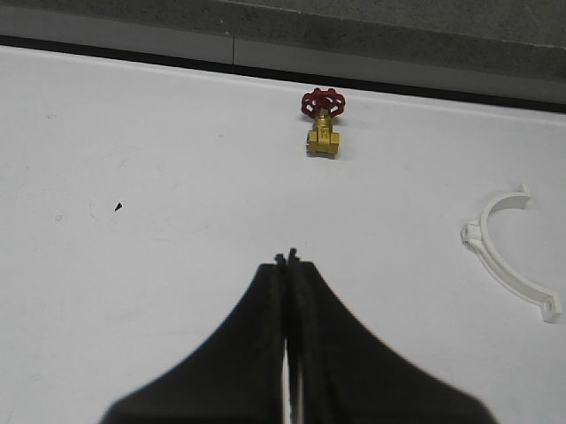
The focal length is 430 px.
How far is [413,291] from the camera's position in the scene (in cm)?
39.3

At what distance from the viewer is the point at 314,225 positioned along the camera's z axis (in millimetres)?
427

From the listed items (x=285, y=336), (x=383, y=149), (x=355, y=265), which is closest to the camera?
(x=285, y=336)

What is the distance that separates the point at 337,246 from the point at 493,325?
15.0cm

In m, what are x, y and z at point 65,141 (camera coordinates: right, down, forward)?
(-0.229, -0.053, 0.458)

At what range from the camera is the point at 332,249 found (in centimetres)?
41.2

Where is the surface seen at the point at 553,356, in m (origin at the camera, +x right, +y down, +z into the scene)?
(0.227, 0.138, 0.368)

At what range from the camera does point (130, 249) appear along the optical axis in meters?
0.386

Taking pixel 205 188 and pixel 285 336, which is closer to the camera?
pixel 285 336

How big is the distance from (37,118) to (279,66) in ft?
0.944

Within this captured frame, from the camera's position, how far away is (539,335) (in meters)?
0.379

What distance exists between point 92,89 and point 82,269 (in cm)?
24.3

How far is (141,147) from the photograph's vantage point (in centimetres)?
46.7

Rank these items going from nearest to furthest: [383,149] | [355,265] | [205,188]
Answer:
[355,265] → [205,188] → [383,149]

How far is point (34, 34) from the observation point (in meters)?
0.546

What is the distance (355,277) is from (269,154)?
17.0cm

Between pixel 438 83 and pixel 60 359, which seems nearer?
pixel 60 359

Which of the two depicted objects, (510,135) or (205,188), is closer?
(205,188)

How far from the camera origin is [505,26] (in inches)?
20.86

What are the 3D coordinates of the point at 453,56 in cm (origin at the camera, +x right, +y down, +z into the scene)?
(20.5, -16.4, 52.7)

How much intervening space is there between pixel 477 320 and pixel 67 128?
1.473ft

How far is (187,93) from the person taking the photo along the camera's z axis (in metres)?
0.531
